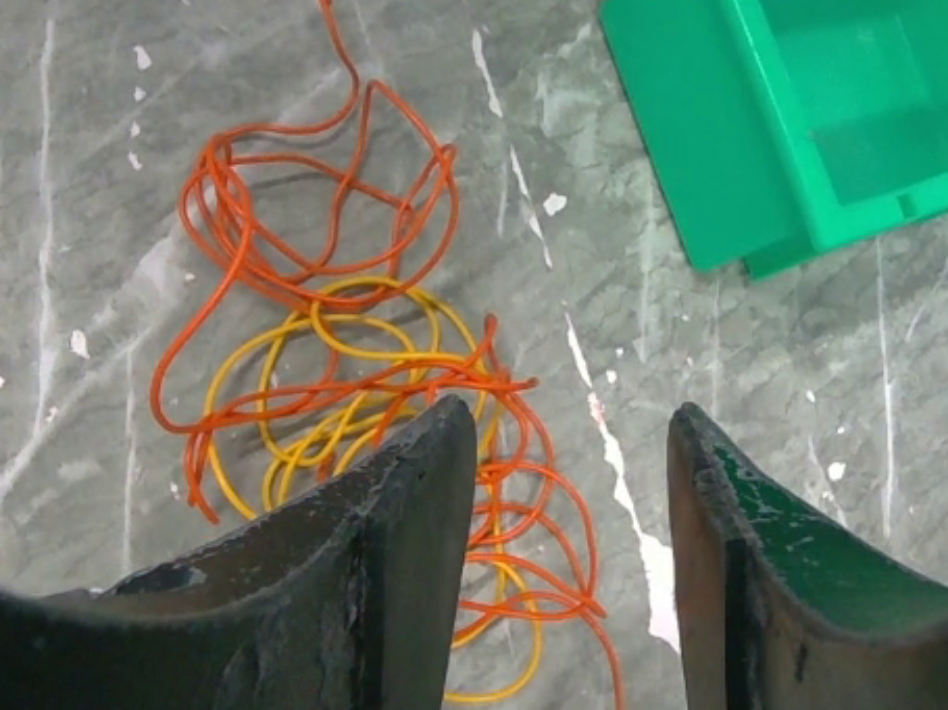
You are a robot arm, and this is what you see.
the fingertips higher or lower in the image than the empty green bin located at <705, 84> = lower
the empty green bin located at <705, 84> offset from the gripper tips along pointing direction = 147 mm
